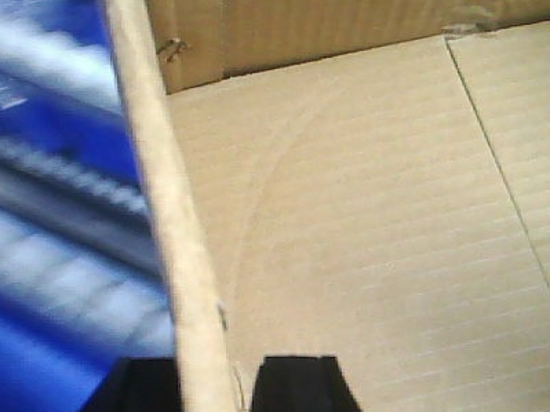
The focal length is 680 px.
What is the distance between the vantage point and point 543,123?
1.123ft

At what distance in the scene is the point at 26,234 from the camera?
45.1cm

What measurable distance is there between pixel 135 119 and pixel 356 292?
206 mm

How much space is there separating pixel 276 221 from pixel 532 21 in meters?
0.173

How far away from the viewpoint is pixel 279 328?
29.5 cm

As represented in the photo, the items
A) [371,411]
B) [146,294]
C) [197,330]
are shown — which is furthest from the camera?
[146,294]

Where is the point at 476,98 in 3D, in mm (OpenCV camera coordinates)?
(98, -53, 345)

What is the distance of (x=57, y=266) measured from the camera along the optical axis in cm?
43.8

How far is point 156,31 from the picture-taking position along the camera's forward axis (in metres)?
0.286

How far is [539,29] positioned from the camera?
36.4cm

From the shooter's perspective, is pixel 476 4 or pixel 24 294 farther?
pixel 24 294

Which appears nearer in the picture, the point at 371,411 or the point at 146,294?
the point at 371,411

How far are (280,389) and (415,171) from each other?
241mm

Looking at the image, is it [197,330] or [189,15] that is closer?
[197,330]

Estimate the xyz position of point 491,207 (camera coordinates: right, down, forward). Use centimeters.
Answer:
(9.8, 0.1, 32.2)

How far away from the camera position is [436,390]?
288 millimetres

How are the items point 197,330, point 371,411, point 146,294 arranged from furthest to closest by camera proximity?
point 146,294, point 371,411, point 197,330

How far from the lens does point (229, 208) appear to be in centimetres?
31.1

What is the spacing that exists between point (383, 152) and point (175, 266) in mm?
242

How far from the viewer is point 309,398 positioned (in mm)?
97

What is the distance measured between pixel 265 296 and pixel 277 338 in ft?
0.061

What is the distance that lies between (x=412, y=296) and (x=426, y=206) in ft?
0.146

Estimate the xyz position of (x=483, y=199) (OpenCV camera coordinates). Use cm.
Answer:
(9.5, -0.3, 32.4)
